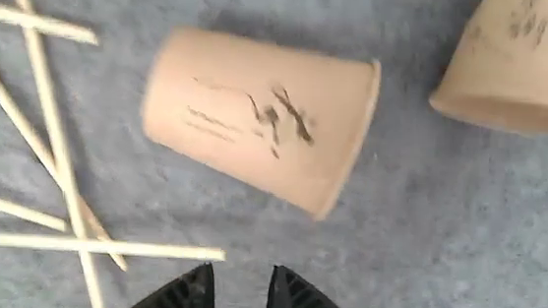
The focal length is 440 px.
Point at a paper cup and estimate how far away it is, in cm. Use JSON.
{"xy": [274, 116], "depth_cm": 16.4}
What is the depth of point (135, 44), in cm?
22.0
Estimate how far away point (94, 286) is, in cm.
23.6
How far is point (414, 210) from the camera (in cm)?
24.9
